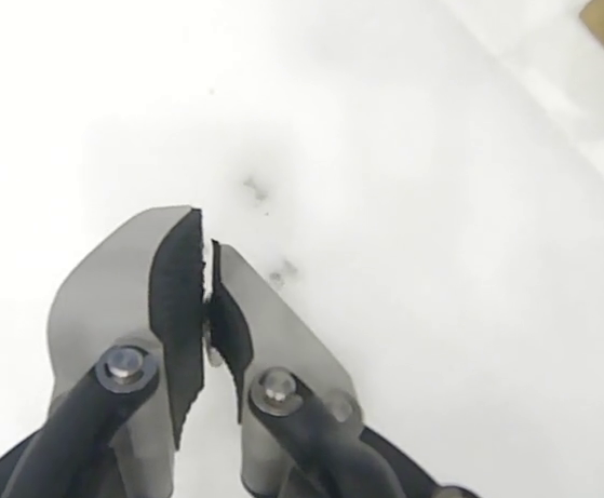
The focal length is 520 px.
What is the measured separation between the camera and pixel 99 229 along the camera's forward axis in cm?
16.3

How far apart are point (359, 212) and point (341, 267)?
0.69 inches

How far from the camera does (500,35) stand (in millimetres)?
161

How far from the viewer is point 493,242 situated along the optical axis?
0.528ft

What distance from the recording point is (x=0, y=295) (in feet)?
0.538

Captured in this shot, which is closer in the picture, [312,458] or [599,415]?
[312,458]

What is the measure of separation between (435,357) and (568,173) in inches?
2.58

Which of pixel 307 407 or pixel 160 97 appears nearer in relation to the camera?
pixel 307 407

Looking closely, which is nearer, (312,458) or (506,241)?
(312,458)

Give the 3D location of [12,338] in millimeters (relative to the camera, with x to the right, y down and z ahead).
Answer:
(-99, 31, 164)

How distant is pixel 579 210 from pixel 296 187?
82 mm

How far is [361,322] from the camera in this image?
16.1cm

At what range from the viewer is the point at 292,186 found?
16.1cm

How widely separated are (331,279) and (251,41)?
3.07 inches

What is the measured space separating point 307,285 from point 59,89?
4.10 inches

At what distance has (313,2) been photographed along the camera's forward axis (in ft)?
0.528

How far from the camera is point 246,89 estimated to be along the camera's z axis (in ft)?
0.530

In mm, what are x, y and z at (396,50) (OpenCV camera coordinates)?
(28, -60, 161)

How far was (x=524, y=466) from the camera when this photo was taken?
161 mm

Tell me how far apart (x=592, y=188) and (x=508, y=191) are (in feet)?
0.077

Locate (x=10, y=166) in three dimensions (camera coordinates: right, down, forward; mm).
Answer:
(-99, -28, 163)
